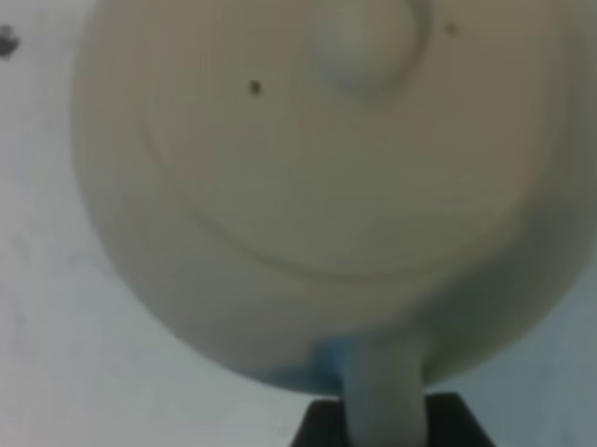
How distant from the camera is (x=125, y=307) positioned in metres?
0.20

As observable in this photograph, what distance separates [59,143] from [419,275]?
9.3cm

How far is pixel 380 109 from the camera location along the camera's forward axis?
0.549 ft

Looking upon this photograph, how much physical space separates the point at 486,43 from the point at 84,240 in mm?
102

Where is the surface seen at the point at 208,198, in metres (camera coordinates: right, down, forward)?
(-0.018, -0.005, 0.169)

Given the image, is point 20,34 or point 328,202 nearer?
point 328,202

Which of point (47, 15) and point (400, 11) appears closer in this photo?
point (400, 11)

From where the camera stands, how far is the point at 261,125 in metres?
0.17

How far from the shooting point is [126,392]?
19.4 centimetres

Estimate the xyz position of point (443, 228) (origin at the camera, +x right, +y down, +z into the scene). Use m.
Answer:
(0.030, 0.001, 0.164)

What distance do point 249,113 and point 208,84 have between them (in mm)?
11

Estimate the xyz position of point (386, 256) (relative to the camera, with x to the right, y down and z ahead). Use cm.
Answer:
(1.8, 0.7, 16.3)

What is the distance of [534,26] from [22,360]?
140 millimetres

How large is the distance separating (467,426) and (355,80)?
0.09 meters

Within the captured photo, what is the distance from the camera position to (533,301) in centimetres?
17.4

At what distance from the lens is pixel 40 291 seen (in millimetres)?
198

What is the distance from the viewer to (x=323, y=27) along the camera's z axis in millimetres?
170

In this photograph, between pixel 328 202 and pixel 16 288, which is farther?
pixel 16 288

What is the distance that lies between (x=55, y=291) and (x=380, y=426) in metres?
0.12

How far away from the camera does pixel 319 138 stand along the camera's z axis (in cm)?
16.7

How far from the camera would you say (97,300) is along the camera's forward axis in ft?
0.64
